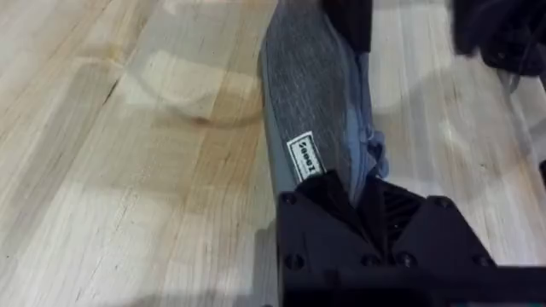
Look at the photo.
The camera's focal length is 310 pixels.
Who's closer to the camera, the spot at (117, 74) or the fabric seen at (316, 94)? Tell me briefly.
The fabric seen at (316, 94), it seems.

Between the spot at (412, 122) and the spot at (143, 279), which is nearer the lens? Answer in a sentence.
Pretty sure it's the spot at (143, 279).

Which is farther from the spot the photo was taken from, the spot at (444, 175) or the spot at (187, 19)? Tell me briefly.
Farther: the spot at (187, 19)

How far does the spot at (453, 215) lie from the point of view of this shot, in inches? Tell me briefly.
6.0 in.

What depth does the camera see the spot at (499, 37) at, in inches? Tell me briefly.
About 14.7 in from the camera.

